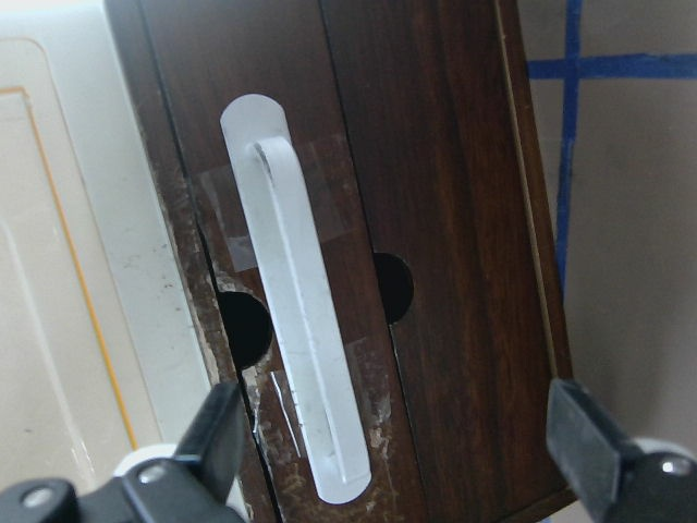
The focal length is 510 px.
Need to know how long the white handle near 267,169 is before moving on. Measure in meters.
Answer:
~0.204m
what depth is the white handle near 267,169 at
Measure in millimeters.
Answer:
~207mm
